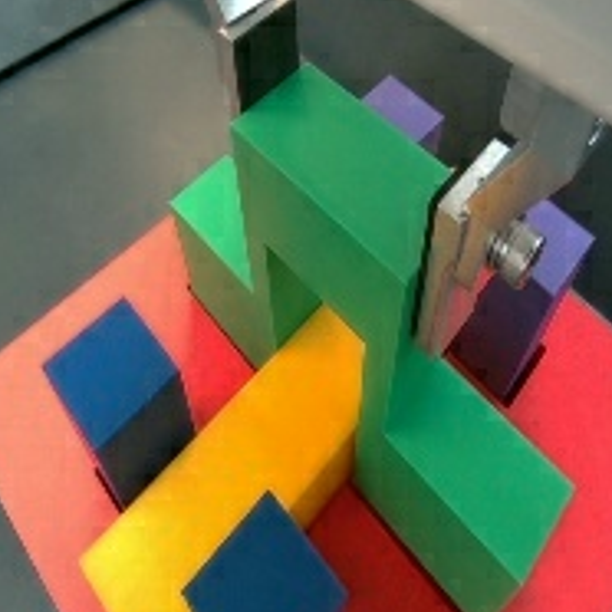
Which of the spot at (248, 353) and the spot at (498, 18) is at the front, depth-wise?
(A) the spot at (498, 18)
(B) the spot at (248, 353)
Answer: A
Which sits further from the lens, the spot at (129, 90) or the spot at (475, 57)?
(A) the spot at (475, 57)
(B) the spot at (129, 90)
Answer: B
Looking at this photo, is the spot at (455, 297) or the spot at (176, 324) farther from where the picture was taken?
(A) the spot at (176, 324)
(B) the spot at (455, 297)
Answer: A
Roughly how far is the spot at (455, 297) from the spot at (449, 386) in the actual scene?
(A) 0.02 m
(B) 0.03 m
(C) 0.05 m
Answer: C
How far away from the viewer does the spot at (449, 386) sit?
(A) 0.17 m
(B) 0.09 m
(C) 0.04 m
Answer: A
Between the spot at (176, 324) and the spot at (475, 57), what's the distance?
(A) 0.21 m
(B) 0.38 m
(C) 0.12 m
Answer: A
